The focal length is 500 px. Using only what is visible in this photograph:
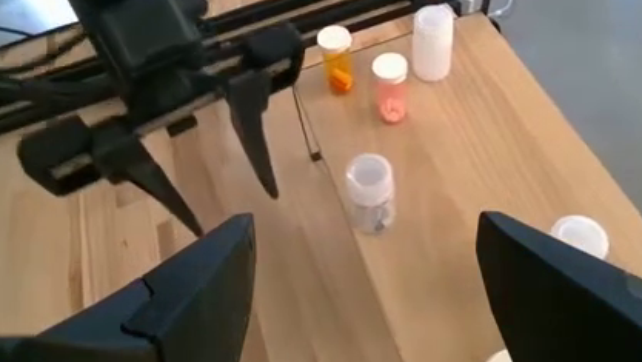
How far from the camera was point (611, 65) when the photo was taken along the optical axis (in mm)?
1647

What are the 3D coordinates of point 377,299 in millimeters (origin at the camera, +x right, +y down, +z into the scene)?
(40, 81, 351)

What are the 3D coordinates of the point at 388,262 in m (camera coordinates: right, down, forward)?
(0.049, 0.058, 0.362)

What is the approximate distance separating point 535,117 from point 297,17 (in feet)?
1.311

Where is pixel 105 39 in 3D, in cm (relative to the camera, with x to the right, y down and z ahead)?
(-12.0, -7.9, 27.3)

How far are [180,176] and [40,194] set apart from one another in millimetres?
177

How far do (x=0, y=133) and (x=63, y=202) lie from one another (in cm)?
16.9

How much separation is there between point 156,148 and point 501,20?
1.586 m

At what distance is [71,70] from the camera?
27.20 inches

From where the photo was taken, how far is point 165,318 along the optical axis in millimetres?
63

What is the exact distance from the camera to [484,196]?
1.237 feet

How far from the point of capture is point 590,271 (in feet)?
0.250

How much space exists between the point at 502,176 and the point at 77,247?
0.462 metres

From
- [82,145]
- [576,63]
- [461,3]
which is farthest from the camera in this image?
[576,63]

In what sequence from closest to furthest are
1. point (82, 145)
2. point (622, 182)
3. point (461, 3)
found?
point (82, 145), point (461, 3), point (622, 182)

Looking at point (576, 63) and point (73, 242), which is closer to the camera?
point (73, 242)

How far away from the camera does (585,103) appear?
5.219 feet

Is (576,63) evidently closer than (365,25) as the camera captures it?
No

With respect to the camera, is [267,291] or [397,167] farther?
[267,291]

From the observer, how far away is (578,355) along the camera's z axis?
7.3 centimetres

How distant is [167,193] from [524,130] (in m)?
0.280

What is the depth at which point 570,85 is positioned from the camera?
64.30 inches

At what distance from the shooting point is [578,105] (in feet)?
5.224
